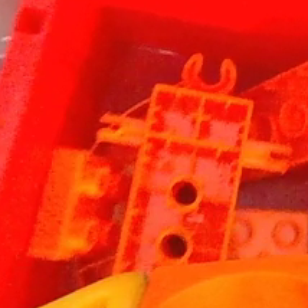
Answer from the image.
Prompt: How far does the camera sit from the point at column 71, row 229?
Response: The depth is 174 millimetres.

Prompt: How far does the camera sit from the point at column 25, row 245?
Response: The depth is 167 millimetres.

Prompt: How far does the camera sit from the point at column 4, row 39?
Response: The depth is 212 millimetres.

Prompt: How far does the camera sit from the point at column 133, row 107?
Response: The depth is 221 millimetres.

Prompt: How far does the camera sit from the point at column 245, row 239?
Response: The depth is 190 millimetres.

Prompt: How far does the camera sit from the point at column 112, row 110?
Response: The depth is 222 millimetres.

